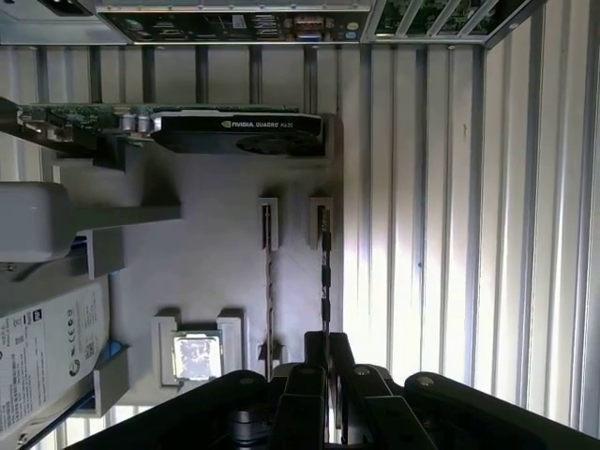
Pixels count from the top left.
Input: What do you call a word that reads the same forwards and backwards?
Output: It is called a palindrome.
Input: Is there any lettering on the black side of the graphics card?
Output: Yes, there is
Input: Based on this photo, what's the distance between the graphics card at (234, 132) and the spot at (294, 106)? [cm] Roughly is fine. Say it as you would aloud.
Output: eight centimetres
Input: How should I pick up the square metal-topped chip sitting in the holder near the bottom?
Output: Gently, by its edges
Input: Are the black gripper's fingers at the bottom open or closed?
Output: Closed
Input: Where along the depth axis is the spot at (369, 52), counting from the camera? [cm] Roughly is fine. Say it as you would aloud.
Output: twenty-six centimetres
